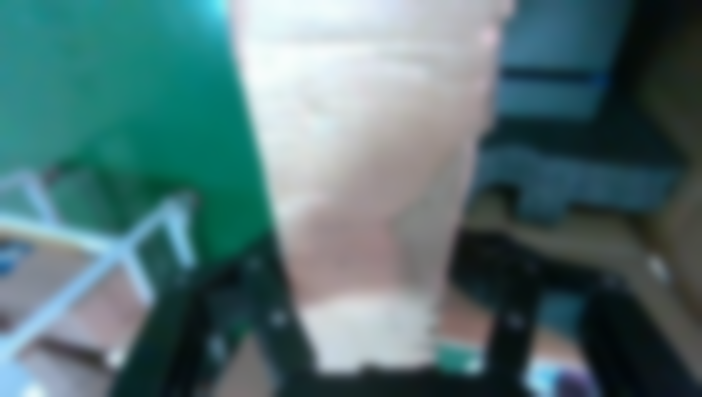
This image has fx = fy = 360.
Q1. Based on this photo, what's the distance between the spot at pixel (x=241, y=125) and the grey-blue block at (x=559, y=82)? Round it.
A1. 86cm.

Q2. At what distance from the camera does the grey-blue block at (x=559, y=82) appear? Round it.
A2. 33cm.

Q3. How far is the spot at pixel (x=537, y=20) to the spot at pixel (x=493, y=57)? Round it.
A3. 31cm.

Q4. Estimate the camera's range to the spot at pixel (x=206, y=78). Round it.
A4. 96cm.

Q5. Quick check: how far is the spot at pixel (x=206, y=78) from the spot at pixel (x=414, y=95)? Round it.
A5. 101cm.

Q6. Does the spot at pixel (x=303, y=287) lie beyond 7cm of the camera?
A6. Yep.

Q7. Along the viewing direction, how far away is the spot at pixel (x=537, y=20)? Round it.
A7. 33cm.

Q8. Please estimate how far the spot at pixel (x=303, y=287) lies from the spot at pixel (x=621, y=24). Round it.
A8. 37cm.

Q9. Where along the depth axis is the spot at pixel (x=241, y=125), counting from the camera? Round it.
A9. 102cm.

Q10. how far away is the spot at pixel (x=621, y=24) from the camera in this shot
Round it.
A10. 32cm.

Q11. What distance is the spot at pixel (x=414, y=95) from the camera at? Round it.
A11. 9cm.

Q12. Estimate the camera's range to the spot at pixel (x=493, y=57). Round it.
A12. 9cm.

